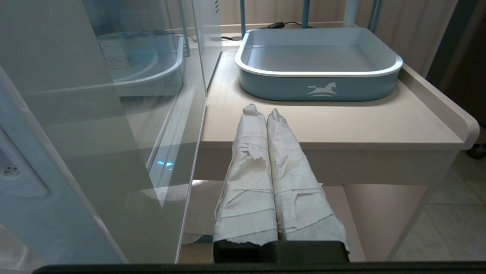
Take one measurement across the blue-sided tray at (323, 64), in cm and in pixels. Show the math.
Physical size ≈ 33.3 cm
Endpoints: (235, 64), (403, 64)
Size in the image = 403 - 235 = 168 px
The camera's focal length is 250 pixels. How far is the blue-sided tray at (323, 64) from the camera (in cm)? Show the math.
Distance from the camera = focal length × physical size / size in the image = 250 × 33.3 / 168 = 49.6 cm
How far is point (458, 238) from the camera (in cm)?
123.6
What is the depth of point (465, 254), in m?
1.183
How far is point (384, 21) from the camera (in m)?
0.907
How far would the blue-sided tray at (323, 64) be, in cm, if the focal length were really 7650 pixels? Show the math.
Distance from the camera = focal length × physical size / size in the image = 7650 × 33.3 / 168 = 1516.3 cm
